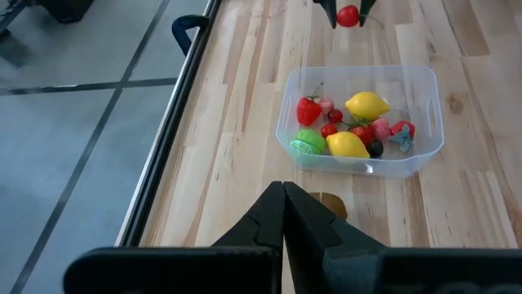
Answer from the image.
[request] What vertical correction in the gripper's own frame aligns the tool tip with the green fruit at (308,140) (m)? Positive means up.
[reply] -0.066
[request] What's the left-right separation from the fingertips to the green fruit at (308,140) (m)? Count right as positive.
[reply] 0.057
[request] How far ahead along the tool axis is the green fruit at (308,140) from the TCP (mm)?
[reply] 279
